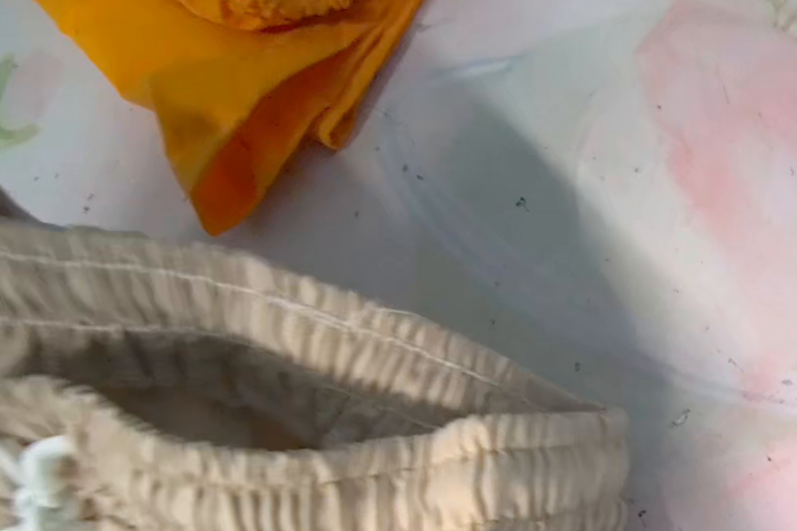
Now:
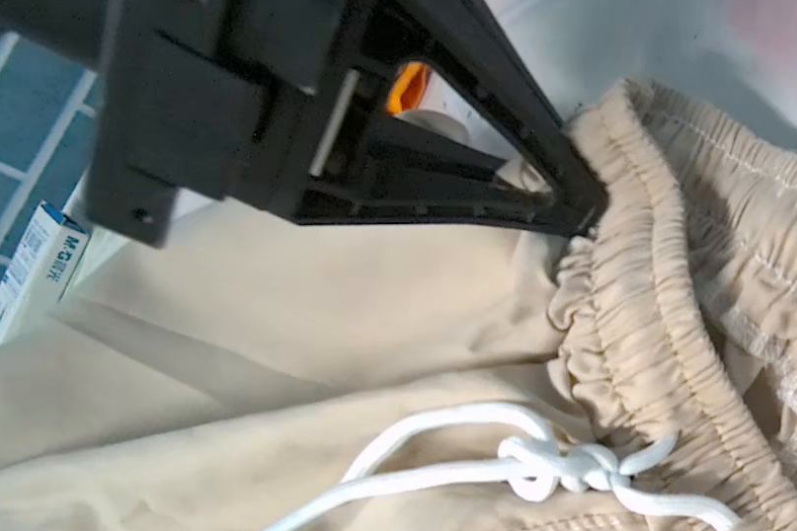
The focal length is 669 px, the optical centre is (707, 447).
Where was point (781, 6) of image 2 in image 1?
[713, 169]
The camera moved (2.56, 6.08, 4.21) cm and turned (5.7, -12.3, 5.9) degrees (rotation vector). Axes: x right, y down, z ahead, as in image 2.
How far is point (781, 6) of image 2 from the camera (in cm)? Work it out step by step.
Same point in image 1: (713, 169)
Lens distortion: small, but non-square pixels can throw off triangulation
Estimated depth ≈ 22.7 cm
